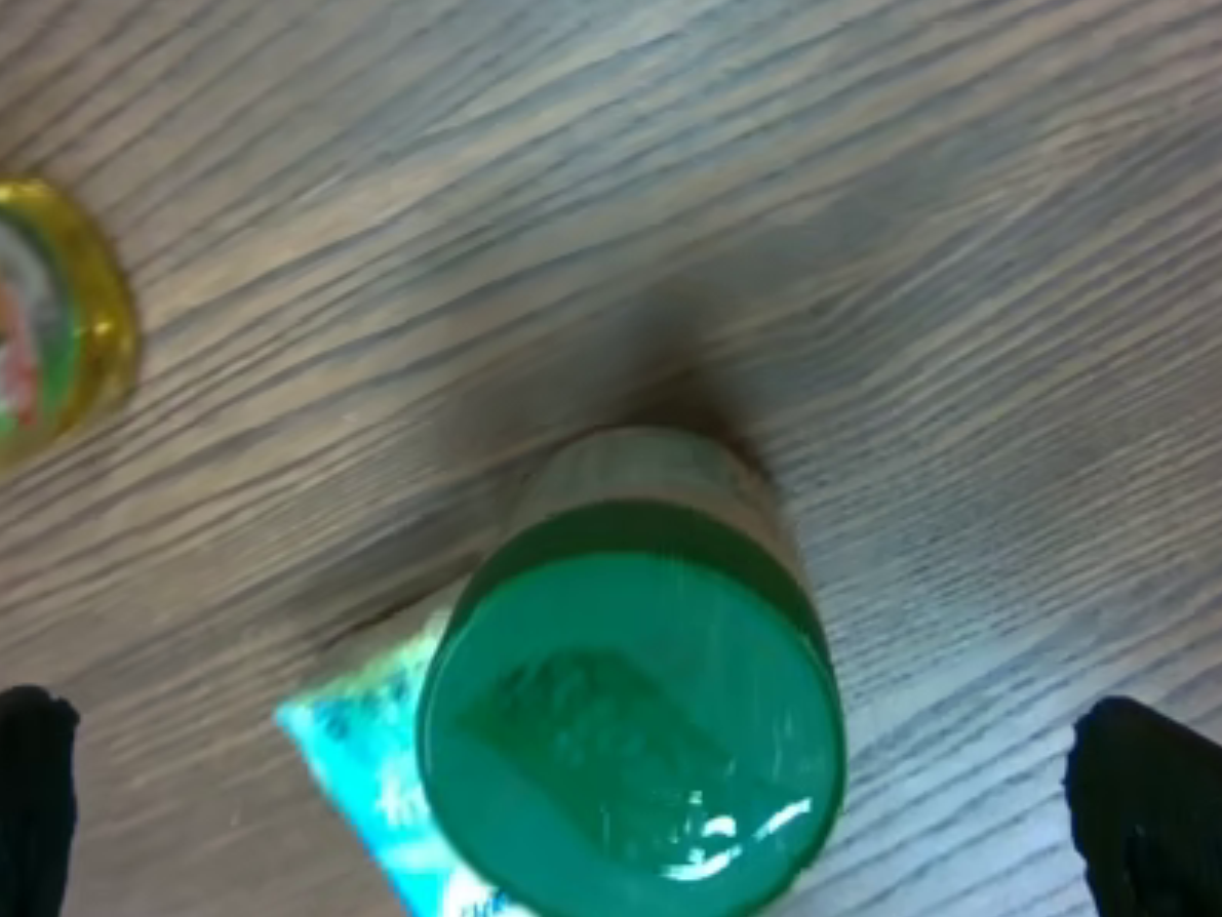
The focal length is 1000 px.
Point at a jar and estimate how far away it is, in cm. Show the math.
Pixel: (629, 730)
Opposite edges: (426, 680), (835, 680)
Span in pixels = 835 - 426 = 409 px
True span: about 6.0 cm
Depth = focal length * true span / span in pixels = 1000 * 6.0 / 409 = 14.7 cm
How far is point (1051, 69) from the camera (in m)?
0.21
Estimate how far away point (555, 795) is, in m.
0.15
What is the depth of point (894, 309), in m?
0.22
